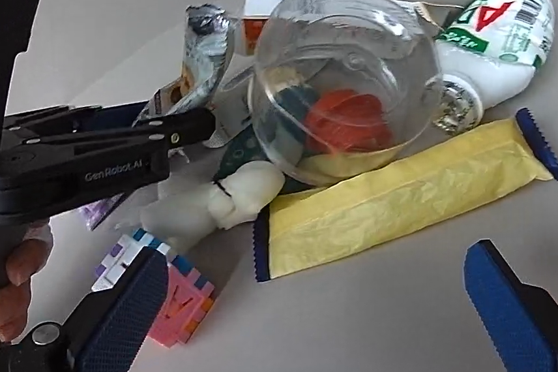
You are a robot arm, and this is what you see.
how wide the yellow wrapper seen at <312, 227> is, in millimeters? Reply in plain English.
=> For the yellow wrapper seen at <312, 227>, the width is 32 millimeters.
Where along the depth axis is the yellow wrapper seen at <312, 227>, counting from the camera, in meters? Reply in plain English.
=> From the viewpoint of this photo, the yellow wrapper seen at <312, 227> is 0.184 meters away.
